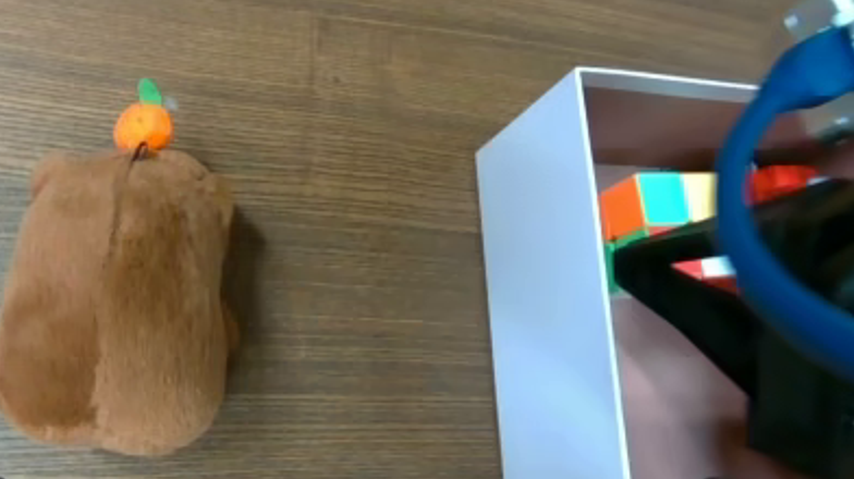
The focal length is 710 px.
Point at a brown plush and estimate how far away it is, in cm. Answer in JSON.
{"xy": [114, 329], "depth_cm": 20.7}
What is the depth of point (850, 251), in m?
0.189
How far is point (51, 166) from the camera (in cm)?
25.3
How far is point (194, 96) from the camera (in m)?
0.322
